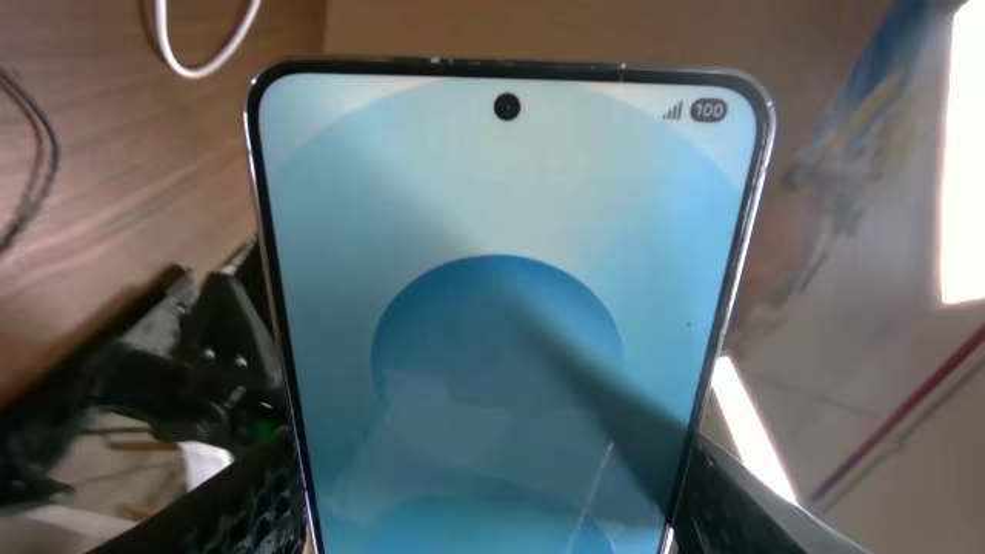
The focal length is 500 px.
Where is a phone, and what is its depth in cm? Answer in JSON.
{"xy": [508, 200], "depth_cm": 7.1}
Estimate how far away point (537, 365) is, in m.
0.081
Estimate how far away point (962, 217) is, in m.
1.575
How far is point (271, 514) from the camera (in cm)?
7.9
